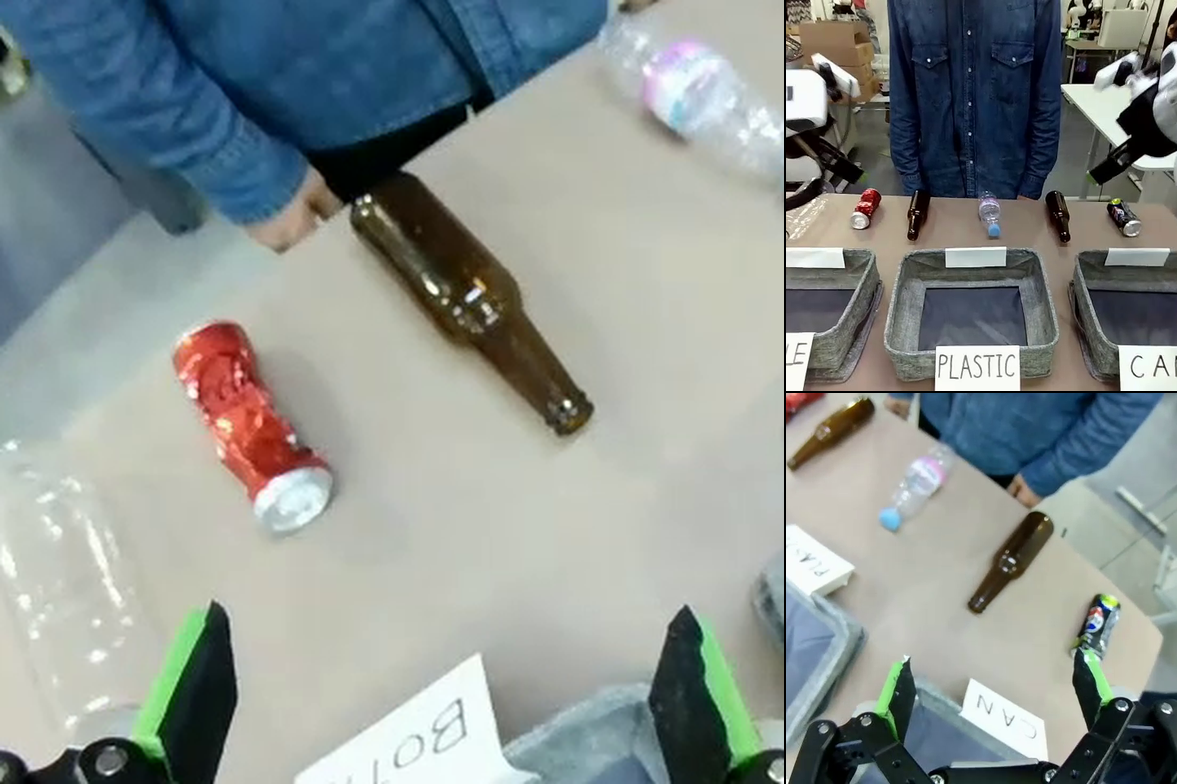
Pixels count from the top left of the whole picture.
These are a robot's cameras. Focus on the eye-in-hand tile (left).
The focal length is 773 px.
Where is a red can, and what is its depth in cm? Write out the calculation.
Location: (254, 425)
Endpoints: (192, 330), (312, 522)
Span in the image = √((312 - 192)² + (522 - 330)²) = 226 px
Physical span ≈ 13.9 cm
Distance from the camera = focal length · physical span / span in the image = 773 · 13.9 / 226 = 47.5 cm
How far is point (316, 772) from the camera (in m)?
0.399
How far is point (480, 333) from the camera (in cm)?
41.9
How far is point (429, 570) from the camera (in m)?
0.432
